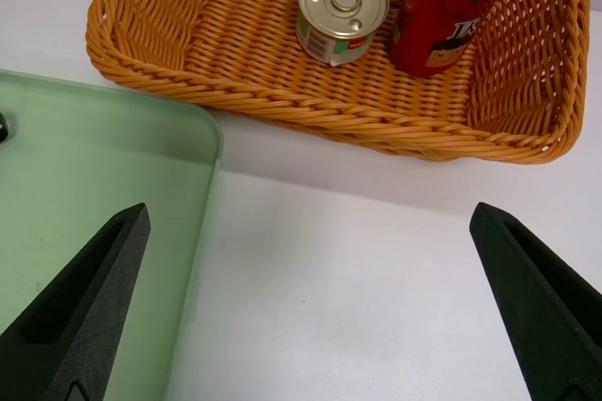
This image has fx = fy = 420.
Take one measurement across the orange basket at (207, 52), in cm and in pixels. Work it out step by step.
Physical span ≈ 27.5 cm
Opposite edges: (113, 81), (584, 81)
Span in pixels = 584 - 113 = 471 px
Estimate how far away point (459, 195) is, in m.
0.321
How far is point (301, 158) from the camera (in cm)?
32.4
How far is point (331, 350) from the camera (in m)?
0.290
